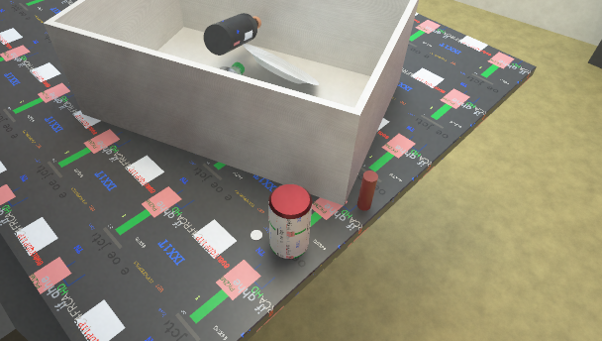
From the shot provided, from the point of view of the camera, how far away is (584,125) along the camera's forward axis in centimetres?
220.3

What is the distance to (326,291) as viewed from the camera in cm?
158.6

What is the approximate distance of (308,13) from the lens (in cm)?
102.6

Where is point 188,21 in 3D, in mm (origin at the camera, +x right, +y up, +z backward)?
(-299, 395, -1180)

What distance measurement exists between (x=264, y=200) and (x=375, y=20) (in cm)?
46.5

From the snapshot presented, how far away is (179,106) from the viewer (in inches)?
32.07

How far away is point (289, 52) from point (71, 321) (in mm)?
759

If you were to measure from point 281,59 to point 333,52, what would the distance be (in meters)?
0.12

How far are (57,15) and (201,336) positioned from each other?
63.1cm

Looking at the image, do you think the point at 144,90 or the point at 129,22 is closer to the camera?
the point at 144,90

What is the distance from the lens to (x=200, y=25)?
117.4 cm

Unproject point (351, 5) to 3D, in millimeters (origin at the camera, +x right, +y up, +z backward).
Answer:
(107, 356, -973)

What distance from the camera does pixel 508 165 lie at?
201.5 cm

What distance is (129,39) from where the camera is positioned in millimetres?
1011

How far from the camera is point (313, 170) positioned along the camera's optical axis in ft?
2.60
